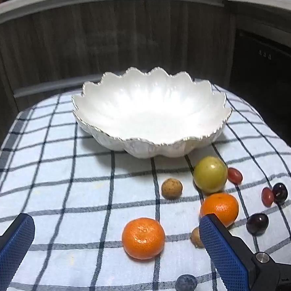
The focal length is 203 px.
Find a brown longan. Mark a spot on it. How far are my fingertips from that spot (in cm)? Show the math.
Where the fingertips would meet: pixel (116, 210), depth ≈ 13.1 cm
Brown longan: pixel (170, 188), depth ≈ 24.5 cm
Ahead = object depth - fingertip depth = 24.5 - 13.1 = 11.4 cm
Right of the fingertips ≈ 6.9 cm
Down from the fingertips ≈ 0.4 cm
Straight-line distance = sqrt(ahead^2 + right^2 + down^2) = sqrt(11.4^2 + 6.9^2 + 0.4^2) = 13.3 cm
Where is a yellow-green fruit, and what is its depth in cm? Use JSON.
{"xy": [209, 175], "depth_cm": 23.6}
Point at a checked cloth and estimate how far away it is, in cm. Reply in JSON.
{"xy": [70, 193], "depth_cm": 27.4}
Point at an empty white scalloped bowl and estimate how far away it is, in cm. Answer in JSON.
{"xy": [149, 112], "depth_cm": 41.8}
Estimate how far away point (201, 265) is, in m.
0.180
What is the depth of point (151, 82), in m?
0.445
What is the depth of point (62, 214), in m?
0.247
